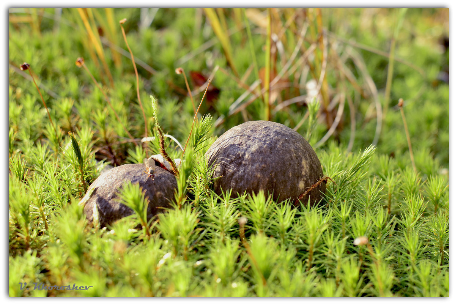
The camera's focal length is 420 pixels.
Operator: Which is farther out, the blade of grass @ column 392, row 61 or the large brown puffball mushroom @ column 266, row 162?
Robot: the blade of grass
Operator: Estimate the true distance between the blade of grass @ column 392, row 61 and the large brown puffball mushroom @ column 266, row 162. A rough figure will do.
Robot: about 15 cm
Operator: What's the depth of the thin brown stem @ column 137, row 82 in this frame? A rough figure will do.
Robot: about 21 cm
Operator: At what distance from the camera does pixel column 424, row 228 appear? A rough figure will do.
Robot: about 20 cm
